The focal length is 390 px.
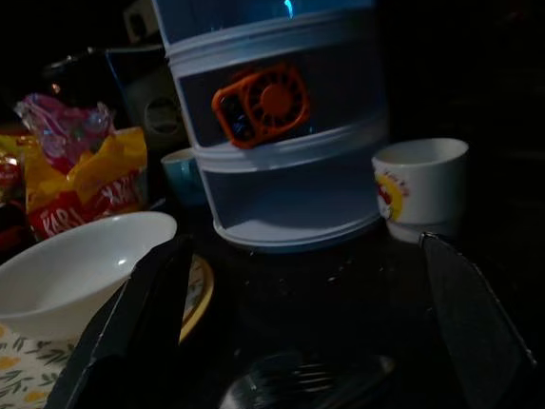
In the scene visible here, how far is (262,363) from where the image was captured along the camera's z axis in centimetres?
24.3

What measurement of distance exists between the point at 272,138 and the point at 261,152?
0.02 meters

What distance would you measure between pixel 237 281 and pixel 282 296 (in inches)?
2.22

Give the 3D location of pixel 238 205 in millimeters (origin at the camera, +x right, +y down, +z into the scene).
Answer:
(-42, 2, 474)

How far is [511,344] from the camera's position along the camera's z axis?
0.07 m

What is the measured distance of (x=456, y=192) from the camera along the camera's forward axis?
1.080 feet

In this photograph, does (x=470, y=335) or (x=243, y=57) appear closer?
(x=470, y=335)

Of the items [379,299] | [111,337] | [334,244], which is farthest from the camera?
[334,244]

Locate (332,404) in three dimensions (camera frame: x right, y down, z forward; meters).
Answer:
(0.032, 0.106, 0.208)

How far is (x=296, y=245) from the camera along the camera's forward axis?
1.285 ft

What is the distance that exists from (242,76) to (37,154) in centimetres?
30.4

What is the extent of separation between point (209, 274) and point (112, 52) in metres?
0.48

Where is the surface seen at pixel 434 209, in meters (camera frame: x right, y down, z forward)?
(0.140, 0.005, 0.332)

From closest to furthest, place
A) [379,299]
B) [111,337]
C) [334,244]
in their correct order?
[111,337], [379,299], [334,244]

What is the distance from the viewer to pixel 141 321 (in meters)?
0.07

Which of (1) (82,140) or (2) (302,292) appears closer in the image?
(2) (302,292)

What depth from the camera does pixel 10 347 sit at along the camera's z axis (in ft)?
1.01

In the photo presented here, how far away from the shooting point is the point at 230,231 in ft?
1.44

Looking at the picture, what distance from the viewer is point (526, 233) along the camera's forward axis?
1.054ft

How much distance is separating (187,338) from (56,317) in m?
0.09

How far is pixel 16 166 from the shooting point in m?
0.54

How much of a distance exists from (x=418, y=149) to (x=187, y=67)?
0.23 meters

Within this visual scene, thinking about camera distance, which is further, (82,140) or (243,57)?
(82,140)
